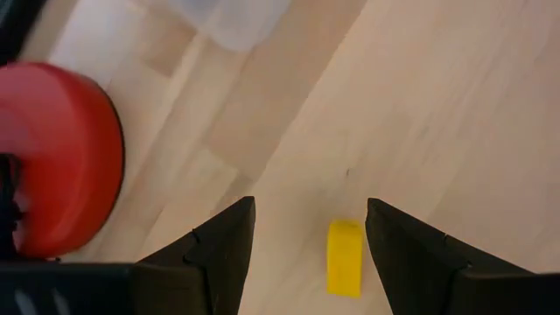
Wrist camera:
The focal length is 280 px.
(1) How far ahead of the fingertips, along the approach axis, is the small yellow block near <345, 256>, in centimeters? Number only.
Solution: 2.9
(2) Horizontally speaking, is the small yellow block near <345, 256> right of the tool tip?
Solution: Yes.
(3) vertical offset, wrist-cam image, gripper line to the small yellow block near <345, 256>
Give it in centimeters. Number only. Count down as positive.
Solution: 4.6
